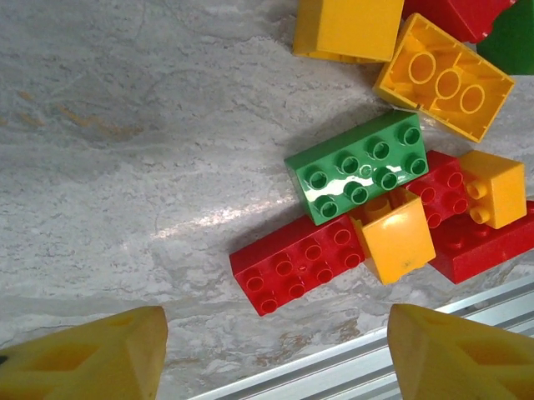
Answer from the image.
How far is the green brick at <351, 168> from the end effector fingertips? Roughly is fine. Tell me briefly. I'd put it at 8 centimetres.
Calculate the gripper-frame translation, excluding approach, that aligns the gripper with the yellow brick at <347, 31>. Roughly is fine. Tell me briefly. Jog 3 centimetres right and 8 centimetres up.
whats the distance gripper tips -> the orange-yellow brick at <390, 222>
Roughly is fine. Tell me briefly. It's 8 centimetres.
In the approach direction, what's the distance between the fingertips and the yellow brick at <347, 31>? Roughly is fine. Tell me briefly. About 6 centimetres, forward only.
